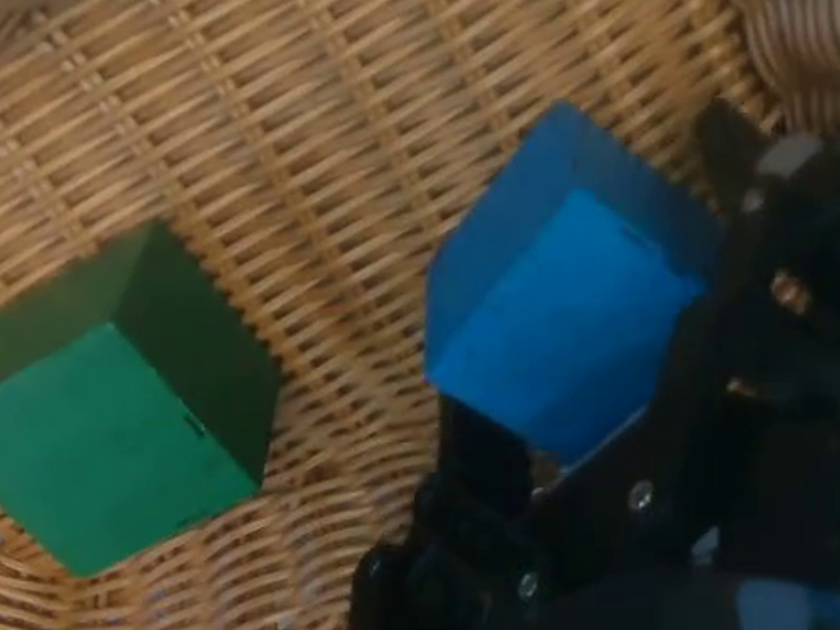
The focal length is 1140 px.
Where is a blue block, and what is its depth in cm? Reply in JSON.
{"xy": [563, 284], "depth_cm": 21.4}
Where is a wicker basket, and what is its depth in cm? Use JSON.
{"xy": [308, 105], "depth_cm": 25.1}
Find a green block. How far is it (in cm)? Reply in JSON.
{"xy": [109, 405], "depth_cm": 23.1}
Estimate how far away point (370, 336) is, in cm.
28.3
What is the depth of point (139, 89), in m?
0.250
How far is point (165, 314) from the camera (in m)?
0.242
